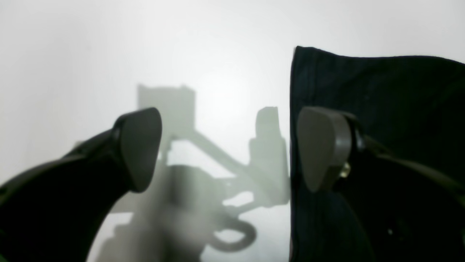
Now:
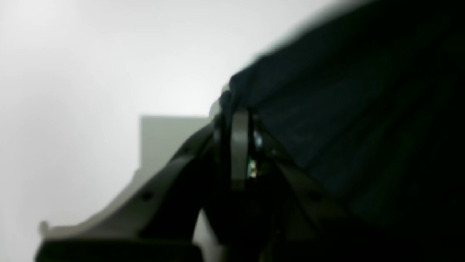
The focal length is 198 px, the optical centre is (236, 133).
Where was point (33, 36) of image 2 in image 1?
[272, 65]
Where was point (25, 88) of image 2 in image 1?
[256, 97]
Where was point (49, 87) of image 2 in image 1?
[270, 100]
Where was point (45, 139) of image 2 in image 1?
[255, 131]
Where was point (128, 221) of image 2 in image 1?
on the gripper
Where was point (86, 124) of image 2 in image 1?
[281, 129]
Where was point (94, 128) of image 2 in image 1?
[285, 133]
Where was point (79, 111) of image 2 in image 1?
[280, 119]
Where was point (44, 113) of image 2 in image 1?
[261, 115]
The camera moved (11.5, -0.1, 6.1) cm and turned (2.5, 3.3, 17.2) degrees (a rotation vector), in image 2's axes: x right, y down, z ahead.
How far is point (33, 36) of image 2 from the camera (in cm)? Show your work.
In image 1: (272, 65)
Lens distortion: too large to triangulate
Depth ≈ 10.6 cm
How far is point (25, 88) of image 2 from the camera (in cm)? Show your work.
In image 1: (256, 97)
Lens distortion: too large to triangulate
Depth ≈ 10.7 cm
